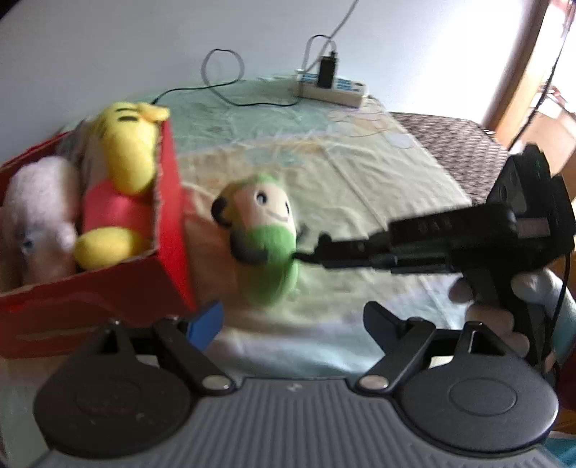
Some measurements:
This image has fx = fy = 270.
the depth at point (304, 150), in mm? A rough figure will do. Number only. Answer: 408
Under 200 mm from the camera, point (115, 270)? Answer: yes
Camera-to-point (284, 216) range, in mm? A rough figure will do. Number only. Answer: 204
